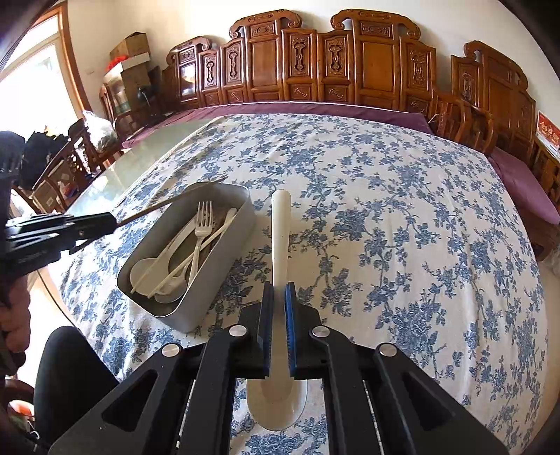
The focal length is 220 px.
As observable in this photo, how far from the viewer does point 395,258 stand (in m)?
0.25

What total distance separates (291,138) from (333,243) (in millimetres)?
340

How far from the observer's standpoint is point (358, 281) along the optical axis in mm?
240

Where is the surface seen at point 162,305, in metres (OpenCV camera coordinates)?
(-0.153, 0.091, 0.245)

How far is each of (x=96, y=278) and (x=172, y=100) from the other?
1.86m

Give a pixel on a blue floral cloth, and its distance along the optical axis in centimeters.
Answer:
(403,227), 28.3 centimeters

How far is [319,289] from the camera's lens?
0.24 metres

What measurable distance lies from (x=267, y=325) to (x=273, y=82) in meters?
1.46

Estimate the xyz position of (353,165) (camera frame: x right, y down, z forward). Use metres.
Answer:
(0.150, -0.143, 0.397)

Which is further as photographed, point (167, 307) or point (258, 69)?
point (258, 69)

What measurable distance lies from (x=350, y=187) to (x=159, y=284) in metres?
0.34

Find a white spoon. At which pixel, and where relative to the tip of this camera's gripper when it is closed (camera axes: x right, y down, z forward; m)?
(280, 231), offset (0.000, -0.040, 0.013)

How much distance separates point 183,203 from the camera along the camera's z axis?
32.0 cm

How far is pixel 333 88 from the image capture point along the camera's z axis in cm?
101.4

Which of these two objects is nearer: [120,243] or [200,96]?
[120,243]

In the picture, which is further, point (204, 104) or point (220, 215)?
point (204, 104)

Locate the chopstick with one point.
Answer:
(149, 209)

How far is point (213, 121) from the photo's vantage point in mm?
704

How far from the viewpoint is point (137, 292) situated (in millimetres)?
228

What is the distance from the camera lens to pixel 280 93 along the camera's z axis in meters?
1.15
